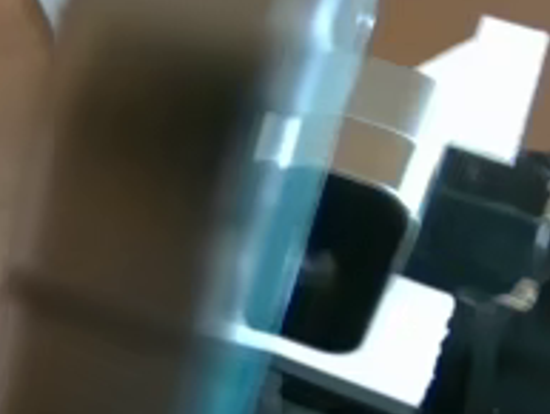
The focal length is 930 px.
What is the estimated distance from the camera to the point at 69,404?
0.192ft

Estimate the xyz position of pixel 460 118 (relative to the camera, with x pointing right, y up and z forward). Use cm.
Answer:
(2.4, 1.1, 12.7)

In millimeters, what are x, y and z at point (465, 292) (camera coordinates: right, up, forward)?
(27, -12, 136)

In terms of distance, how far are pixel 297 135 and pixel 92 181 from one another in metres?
0.012

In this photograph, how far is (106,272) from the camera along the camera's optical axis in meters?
0.055

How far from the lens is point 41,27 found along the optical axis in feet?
1.566

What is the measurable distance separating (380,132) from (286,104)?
0.226 feet

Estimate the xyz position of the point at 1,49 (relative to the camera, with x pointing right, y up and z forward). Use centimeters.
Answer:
(-13.3, 7.6, 44.6)

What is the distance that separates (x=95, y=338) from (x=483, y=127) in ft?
0.269

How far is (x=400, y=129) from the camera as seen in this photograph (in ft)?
0.401

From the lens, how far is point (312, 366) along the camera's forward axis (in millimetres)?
146

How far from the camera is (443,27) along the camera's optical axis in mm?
839

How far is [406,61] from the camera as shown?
85.9cm

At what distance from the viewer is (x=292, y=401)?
149mm

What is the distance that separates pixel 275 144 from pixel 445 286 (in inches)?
3.36

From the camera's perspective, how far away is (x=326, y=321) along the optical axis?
0.457 ft

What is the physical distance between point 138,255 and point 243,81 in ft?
0.039
